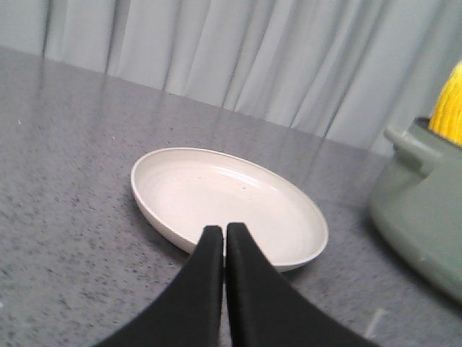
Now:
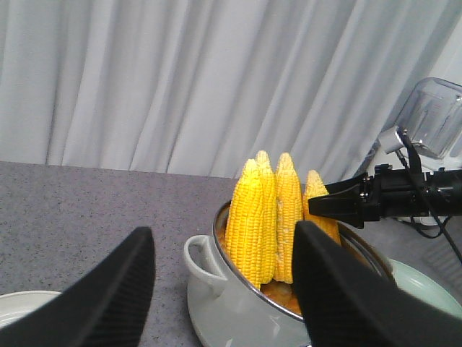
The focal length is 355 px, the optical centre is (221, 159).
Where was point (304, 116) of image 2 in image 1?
out of view
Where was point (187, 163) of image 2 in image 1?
[349, 130]
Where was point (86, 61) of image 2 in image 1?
[278, 10]
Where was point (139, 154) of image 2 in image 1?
[304, 112]
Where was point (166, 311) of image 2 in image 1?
[344, 214]
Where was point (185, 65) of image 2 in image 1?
[366, 24]
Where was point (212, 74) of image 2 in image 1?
[393, 34]
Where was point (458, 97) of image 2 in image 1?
out of view
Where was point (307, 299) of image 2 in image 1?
on the gripper
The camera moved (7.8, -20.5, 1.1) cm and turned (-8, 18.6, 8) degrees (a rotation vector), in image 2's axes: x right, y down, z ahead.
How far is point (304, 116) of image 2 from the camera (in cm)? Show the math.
Same point in image 1: out of view, so can't triangulate
Estimated depth ≈ 87.3 cm
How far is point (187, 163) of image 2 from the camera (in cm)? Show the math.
Same point in image 1: (349, 130)
Lens distortion: small
With the camera's turn undone = (349, 130) rotated by (8, -18.6, -8) degrees = (222, 73)
Disparity in y = 73 - 163 = -90 px
Pixels from centre = 73 - 159 = -86 px
Depth = (focal length × move down - pixels from centre × move ahead) / disparity = (355 × (-20.5) - (-86) × 1.1) / (-90) = (-7277.5 - (-94.6)) / (-90) = -7182.9 / (-90) = 79.8 cm
